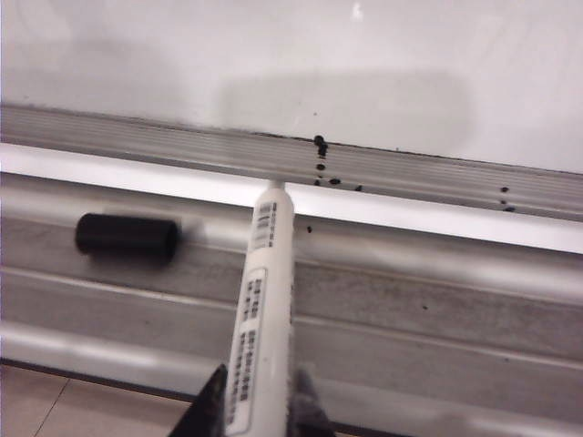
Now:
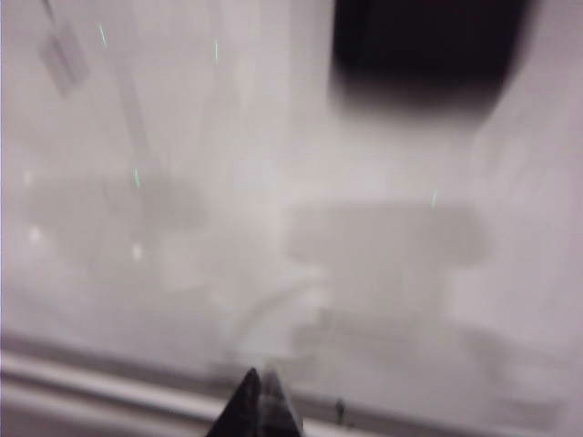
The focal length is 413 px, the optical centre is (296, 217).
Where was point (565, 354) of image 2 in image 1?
out of view
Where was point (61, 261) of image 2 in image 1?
out of view
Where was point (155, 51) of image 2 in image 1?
out of view
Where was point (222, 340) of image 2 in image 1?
[106, 31]
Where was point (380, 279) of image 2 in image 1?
out of view
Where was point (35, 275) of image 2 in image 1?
out of view
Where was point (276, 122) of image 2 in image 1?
out of view
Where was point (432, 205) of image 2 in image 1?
out of view
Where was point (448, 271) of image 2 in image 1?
out of view
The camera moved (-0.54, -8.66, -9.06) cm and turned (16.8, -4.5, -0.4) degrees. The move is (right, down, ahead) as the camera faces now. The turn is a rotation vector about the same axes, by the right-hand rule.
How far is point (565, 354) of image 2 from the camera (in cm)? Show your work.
In image 1: out of view, so can't triangulate
Estimated depth ≈ 18.2 cm
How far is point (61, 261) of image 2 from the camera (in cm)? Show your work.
In image 1: out of view, so can't triangulate
Estimated depth ≈ 23.1 cm
